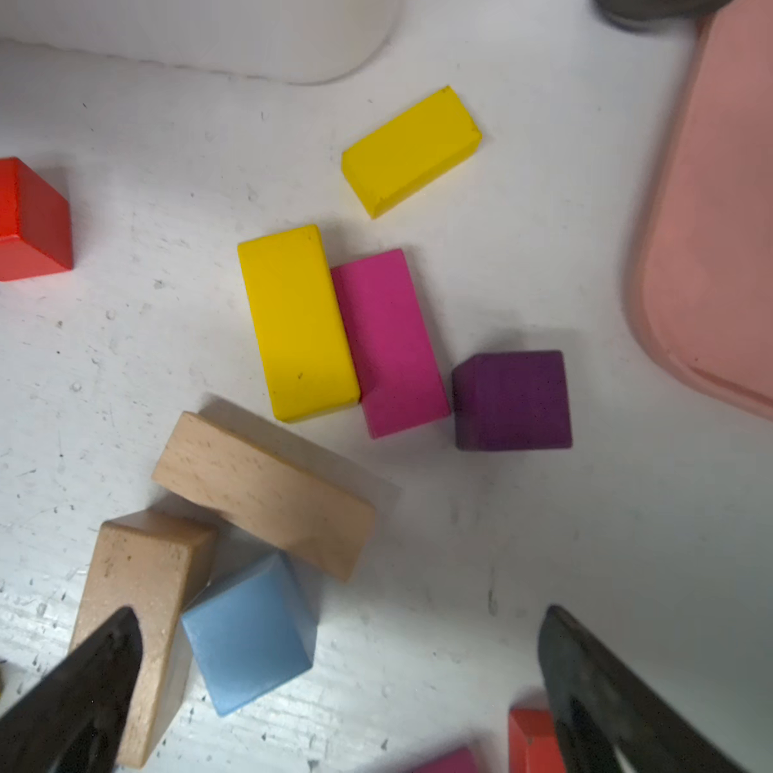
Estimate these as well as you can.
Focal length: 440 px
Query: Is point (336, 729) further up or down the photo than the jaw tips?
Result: Down
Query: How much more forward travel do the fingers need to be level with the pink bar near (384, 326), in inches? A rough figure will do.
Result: Around 3 inches
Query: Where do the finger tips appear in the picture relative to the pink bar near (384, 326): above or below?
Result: Below
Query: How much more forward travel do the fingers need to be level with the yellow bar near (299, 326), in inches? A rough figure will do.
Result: Around 3 inches
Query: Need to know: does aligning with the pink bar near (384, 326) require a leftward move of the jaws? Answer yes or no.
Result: No
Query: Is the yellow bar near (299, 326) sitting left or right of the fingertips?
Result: Left
